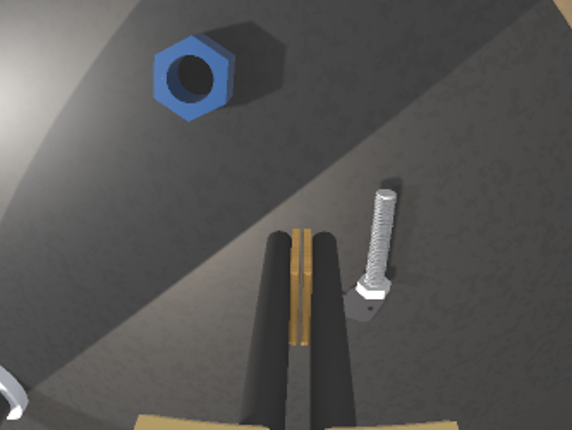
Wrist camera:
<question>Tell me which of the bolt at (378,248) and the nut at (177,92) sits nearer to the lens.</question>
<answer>It looks like the nut is nearer.</answer>
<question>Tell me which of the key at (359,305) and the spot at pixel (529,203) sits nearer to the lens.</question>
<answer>It looks like the spot at pixel (529,203) is nearer.</answer>
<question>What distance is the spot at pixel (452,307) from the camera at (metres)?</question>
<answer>That's 0.286 m.</answer>
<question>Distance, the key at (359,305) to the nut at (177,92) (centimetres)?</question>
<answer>Approximately 17.9 cm.</answer>
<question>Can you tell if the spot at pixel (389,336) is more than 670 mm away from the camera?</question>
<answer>no</answer>
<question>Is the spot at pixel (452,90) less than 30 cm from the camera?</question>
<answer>yes</answer>
